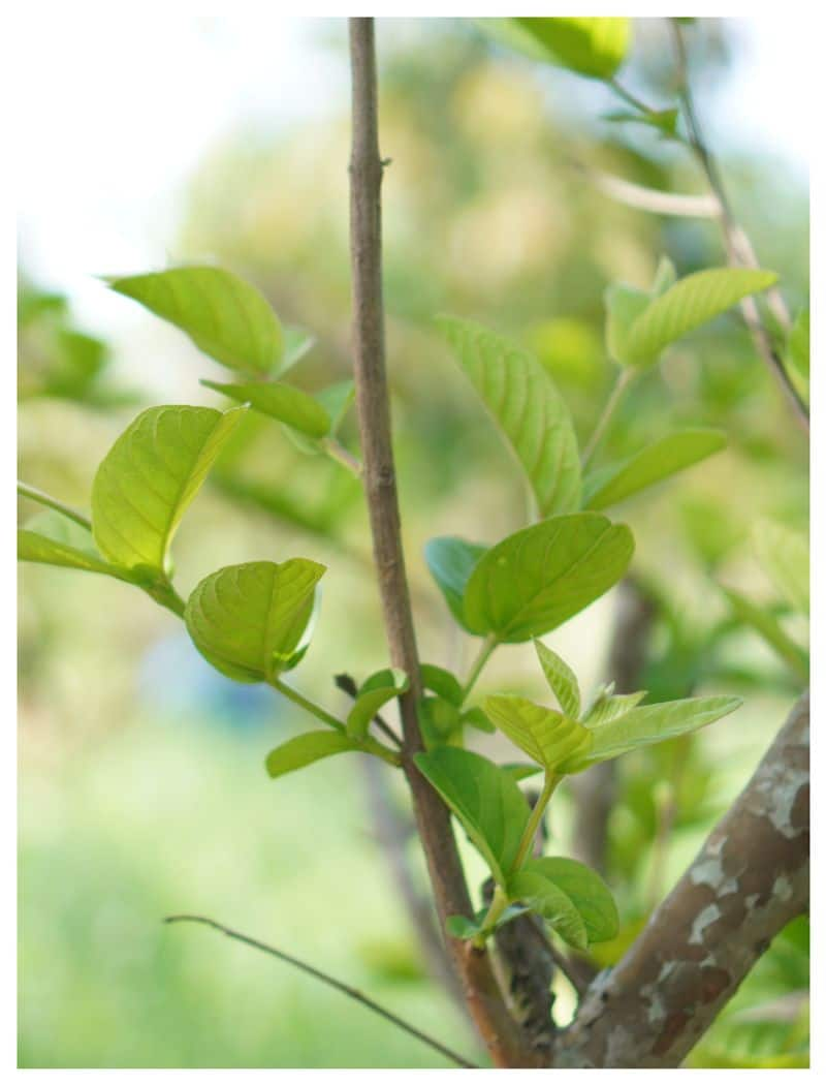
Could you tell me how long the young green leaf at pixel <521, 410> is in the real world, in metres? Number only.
0.083
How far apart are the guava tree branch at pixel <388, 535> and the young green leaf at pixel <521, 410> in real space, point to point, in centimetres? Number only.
8.8
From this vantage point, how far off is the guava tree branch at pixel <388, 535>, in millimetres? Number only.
579
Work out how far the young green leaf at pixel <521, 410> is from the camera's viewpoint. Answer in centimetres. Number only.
63.3
